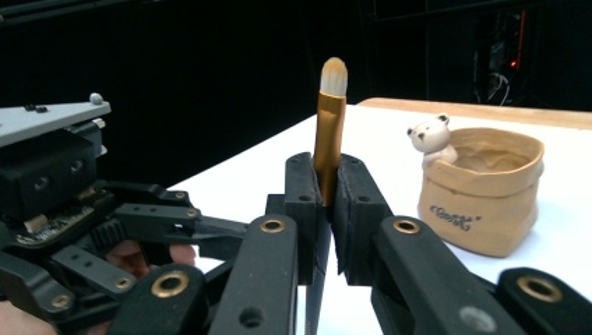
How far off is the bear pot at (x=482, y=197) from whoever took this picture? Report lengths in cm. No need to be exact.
about 20 cm

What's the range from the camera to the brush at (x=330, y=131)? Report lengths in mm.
about 94 mm

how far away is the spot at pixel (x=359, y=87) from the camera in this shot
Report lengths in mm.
about 1515 mm

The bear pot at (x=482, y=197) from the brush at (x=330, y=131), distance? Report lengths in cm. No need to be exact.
about 16 cm

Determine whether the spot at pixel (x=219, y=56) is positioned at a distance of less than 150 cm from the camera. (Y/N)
Y

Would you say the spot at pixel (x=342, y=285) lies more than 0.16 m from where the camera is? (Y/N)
Y

